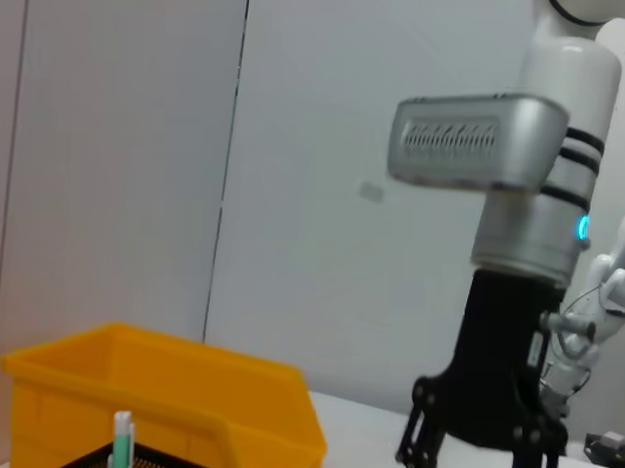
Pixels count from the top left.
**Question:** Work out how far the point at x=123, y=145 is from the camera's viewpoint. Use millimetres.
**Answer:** 701 mm

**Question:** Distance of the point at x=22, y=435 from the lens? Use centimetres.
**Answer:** 53.4 cm

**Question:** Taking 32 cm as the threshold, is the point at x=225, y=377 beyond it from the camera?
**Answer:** yes

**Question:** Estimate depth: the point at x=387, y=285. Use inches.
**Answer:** 36.3 in

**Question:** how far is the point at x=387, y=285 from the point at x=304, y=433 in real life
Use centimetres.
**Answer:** 35.2 cm

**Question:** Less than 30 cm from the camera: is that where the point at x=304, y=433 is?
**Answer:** no

